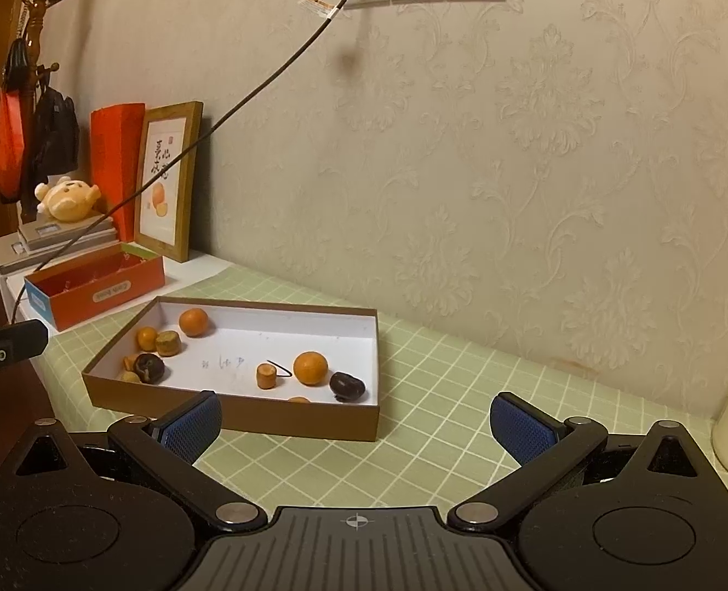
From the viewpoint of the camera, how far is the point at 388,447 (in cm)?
37.9

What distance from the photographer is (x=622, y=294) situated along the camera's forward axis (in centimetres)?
45.3

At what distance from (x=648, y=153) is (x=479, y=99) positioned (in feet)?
0.755

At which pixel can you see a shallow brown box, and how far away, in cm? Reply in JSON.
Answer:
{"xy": [243, 414], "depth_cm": 37.3}

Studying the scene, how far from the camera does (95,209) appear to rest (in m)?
0.998

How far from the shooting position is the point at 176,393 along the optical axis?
366 millimetres

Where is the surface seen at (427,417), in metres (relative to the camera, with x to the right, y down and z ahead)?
(0.069, 0.131, 0.424)

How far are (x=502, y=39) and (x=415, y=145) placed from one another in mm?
199

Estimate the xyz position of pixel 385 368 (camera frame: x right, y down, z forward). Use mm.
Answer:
(27, 91, 507)

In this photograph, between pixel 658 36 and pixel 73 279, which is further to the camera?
pixel 73 279

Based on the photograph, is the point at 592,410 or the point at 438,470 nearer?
the point at 438,470

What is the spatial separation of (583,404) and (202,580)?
0.502 meters

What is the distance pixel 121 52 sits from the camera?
3.029 ft

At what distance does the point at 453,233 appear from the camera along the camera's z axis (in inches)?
22.29

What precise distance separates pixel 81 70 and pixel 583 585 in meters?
1.803

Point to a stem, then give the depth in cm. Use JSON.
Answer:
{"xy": [290, 374], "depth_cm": 47.9}

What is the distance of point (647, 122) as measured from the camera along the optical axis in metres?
0.371

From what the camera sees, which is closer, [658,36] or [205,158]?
[658,36]

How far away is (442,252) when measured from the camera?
58.4 centimetres
